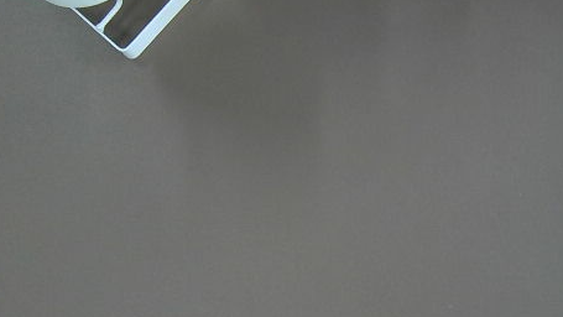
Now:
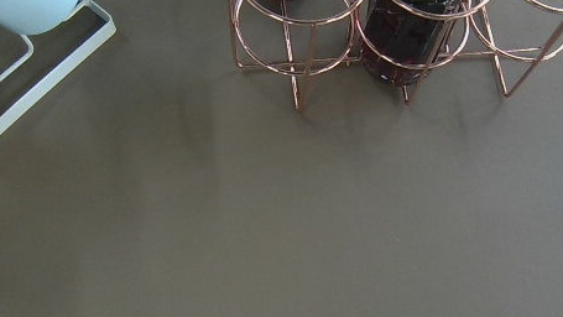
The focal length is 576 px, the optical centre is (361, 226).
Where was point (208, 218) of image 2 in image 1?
[456, 43]
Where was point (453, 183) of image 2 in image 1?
out of view
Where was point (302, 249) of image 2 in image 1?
[560, 83]
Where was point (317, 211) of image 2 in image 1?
out of view
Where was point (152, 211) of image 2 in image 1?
[396, 32]
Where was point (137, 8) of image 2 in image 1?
out of view
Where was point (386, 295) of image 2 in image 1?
out of view
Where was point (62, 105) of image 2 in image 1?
out of view
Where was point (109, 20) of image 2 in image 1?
out of view
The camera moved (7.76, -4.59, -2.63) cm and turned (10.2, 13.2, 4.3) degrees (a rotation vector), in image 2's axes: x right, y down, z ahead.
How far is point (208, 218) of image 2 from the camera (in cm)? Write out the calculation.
Same point in image 1: (456, 43)
Lens distortion: small
Without the rotation = (456, 43) rotated by (-10.2, -13.2, -4.3) degrees = (312, 151)
Shift in x = 312 − 208 = 104 px
Pixels from centre = 312 − 361 = -49 px
Depth = (focal length × move right − pixels from centre × move ahead) / shift = (576 × 7.76 − (-49) × (-2.63)) / 104 = (4469.76 − 128.87) / 104 = 4340.89 / 104 = 41.7 cm
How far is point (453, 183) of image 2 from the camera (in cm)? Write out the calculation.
Same point in image 1: out of view, so can't triangulate
Depth by eye ≈ 45.9 cm
